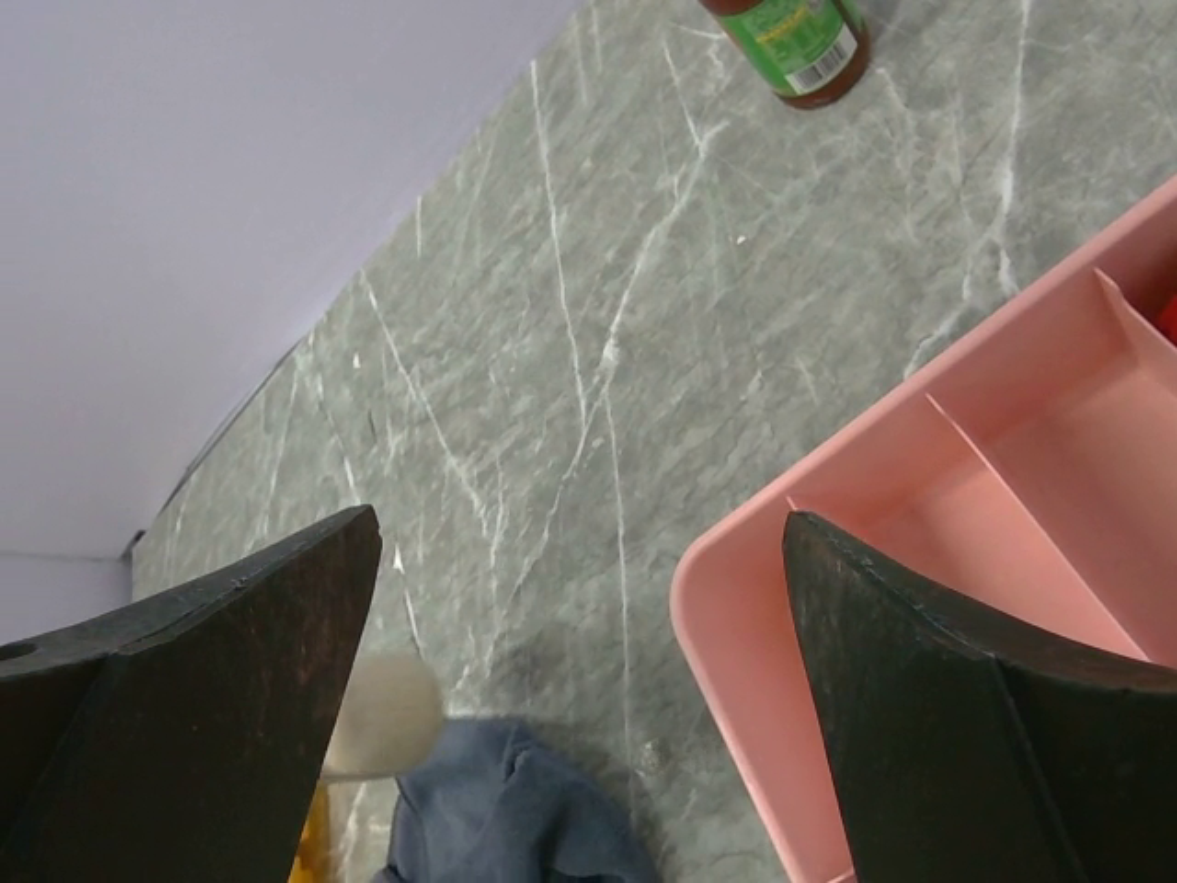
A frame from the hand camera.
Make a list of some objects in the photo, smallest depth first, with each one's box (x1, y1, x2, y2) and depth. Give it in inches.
- pink plastic bin: [671, 178, 1177, 883], 11.0 in
- brown bottle: [701, 0, 870, 109], 13.5 in
- dark blue cloth: [373, 719, 658, 883], 16.5 in

